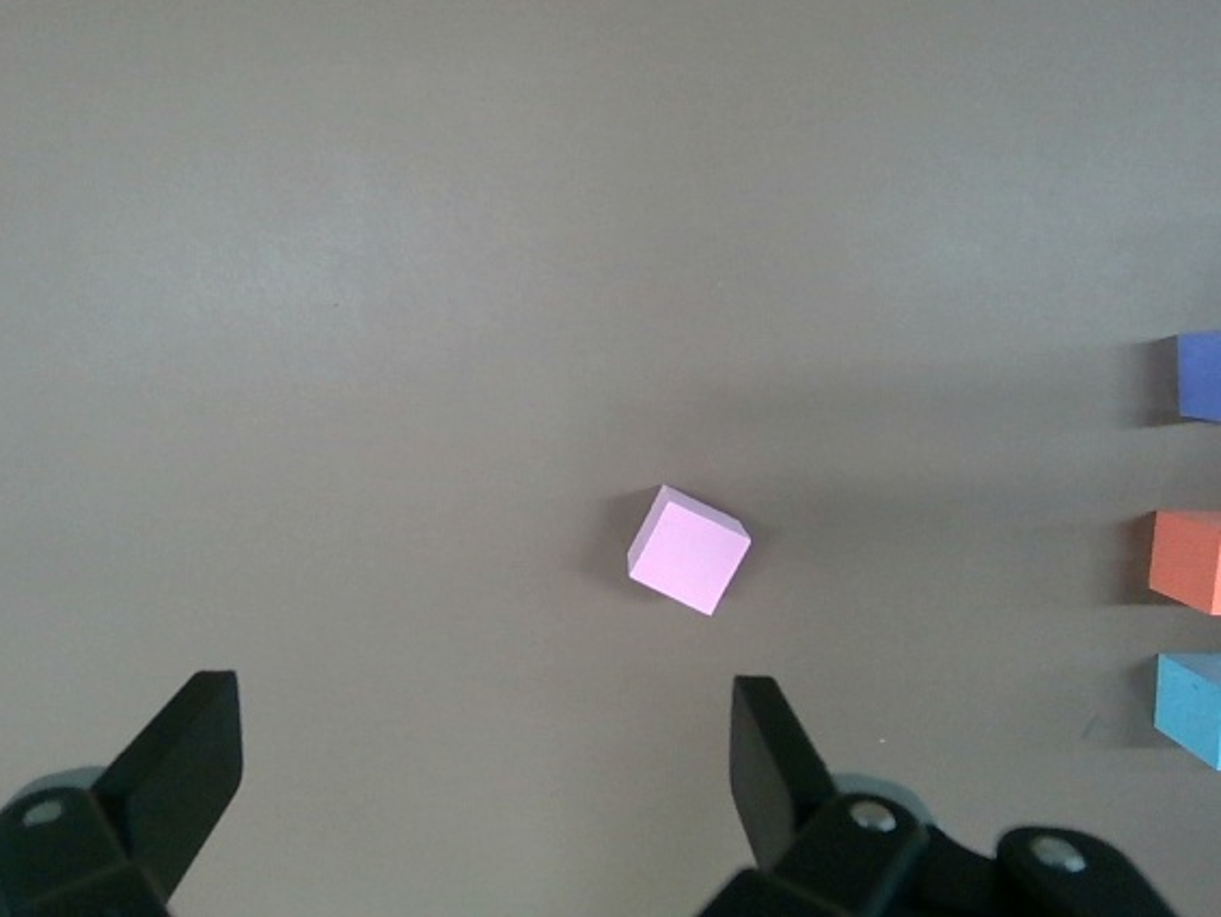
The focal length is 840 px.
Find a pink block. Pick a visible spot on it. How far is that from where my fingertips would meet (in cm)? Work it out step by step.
Where the fingertips would meet: at (485, 724), depth ≈ 16.4 cm
Pink block: at (687, 555), depth ≈ 57.0 cm
Forward = object depth - fingertip depth = 57.0 - 16.4 = 40.6 cm
Right of the fingertips ≈ 11.2 cm
Down from the fingertips ≈ 3.8 cm
Straight-line distance = √(forward² + right² + down²) = √(40.6² + 11.2² + 3.8²) = 42.3 cm
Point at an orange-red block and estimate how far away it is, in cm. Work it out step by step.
Pixel: (1185, 566)
Opposite edges: (1185, 512), (1185, 603)
Size in the image = 603 - 512 = 91 px
True size ≈ 6.3 cm
Depth = focal length × true size / size in the image = 840 × 6.3 / 91 = 58.2 cm
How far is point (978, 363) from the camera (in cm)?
60.8
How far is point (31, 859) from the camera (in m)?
0.097
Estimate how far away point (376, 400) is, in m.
0.629
